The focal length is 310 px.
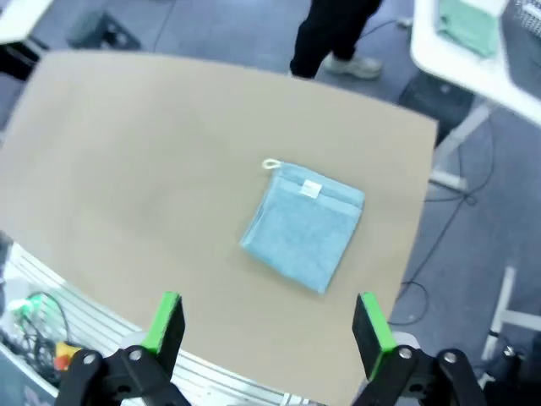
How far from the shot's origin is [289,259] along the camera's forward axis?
20.29 inches

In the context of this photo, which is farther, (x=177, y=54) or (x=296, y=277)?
(x=177, y=54)

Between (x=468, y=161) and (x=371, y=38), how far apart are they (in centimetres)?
91.5

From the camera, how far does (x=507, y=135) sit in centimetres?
137.7

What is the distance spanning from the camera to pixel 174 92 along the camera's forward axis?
63.2 centimetres

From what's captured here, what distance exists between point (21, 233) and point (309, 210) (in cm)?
75.5

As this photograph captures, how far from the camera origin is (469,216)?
1.341 meters

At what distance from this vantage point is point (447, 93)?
1.029m

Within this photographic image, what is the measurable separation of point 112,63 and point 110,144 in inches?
10.06

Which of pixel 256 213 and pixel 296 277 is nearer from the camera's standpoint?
pixel 296 277

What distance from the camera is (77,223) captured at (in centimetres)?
60.8

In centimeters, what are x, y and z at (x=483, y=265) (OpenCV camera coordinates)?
(108.7, 28.3, 128.9)

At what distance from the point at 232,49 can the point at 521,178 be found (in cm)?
187.8

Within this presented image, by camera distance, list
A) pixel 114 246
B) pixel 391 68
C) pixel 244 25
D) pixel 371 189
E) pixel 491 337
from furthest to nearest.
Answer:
pixel 244 25 → pixel 391 68 → pixel 491 337 → pixel 114 246 → pixel 371 189

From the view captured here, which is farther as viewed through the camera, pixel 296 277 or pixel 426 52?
pixel 426 52

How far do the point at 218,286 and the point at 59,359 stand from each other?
20.74 inches

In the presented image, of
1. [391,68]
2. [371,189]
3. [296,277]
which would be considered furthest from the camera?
[391,68]

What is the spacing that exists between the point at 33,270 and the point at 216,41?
161.5 cm

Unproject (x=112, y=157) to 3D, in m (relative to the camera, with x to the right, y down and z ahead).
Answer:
(-0.363, -0.118, 0.623)

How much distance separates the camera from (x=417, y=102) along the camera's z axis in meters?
1.057

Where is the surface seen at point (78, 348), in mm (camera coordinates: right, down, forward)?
(-542, 386, 673)

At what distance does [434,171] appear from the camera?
4.470ft

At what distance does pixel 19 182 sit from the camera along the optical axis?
0.660 metres
